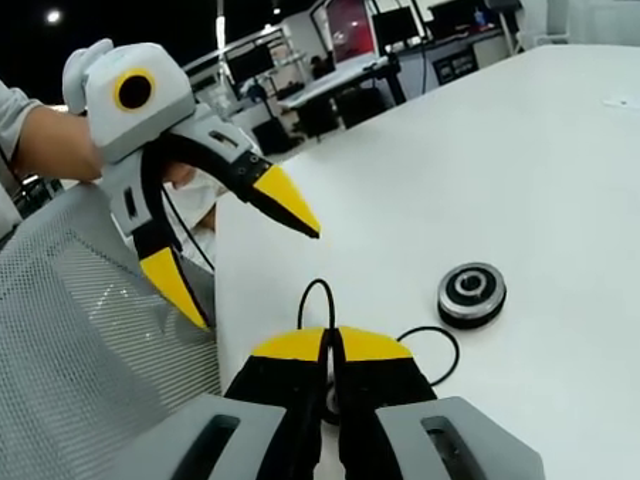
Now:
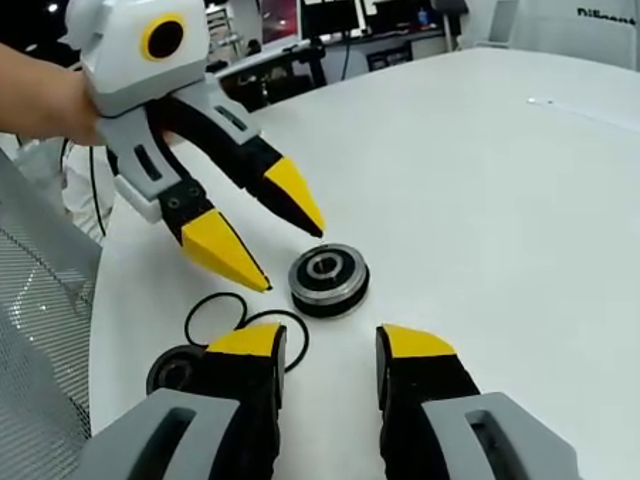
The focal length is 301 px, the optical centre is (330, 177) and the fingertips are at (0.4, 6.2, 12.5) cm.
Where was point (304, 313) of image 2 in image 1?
[450, 328]
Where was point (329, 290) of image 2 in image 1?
[475, 305]
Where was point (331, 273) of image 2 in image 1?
[476, 290]
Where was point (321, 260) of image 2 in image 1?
[467, 278]
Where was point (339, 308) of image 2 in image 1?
[480, 322]
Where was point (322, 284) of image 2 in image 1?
[470, 300]
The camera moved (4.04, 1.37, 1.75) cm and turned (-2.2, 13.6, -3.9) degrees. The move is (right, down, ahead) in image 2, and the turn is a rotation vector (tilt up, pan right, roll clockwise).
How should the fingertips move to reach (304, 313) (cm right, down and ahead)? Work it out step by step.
Match in image 1: (450, 328)
Lens distortion: too large to triangulate
Estimated depth ≈ 14.8 cm
Right of the camera ≈ -1.4 cm
Down from the camera ≈ 7.2 cm
Offset = (right, down, depth) - fingertips = (-1.4, 7.2, 14.8) - (0.4, 6.2, 12.5) = (-1.8, 1.0, 2.3) cm
Between the fingers? no
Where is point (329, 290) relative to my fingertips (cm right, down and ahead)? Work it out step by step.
Match in image 1: (475, 305)
Lens distortion: too large to triangulate
Estimated depth ≈ 14.1 cm
Right of the camera ≈ 0.0 cm
Down from the camera ≈ 5.6 cm
Offset = (right, down, depth) - fingertips = (0.0, 5.6, 14.1) - (0.4, 6.2, 12.5) = (-0.4, -0.6, 1.6) cm
Between the fingers? no
